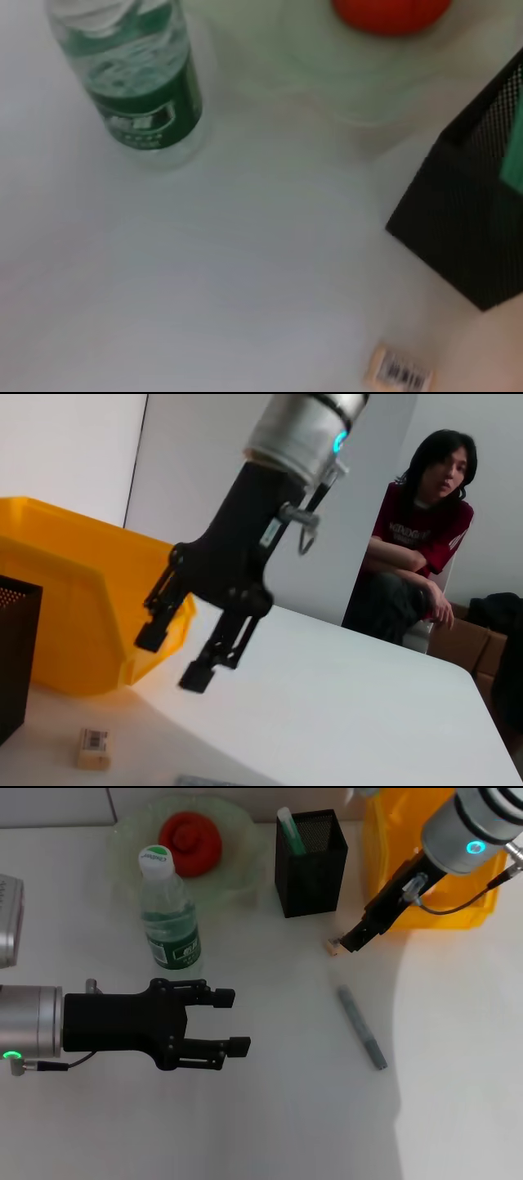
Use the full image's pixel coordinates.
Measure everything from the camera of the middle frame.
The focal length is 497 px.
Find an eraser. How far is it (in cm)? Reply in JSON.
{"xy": [95, 749], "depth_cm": 35.0}
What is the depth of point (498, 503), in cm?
272.0
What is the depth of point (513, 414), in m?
2.58
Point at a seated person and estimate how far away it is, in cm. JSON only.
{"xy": [418, 550], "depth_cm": 177.2}
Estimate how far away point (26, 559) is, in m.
0.39
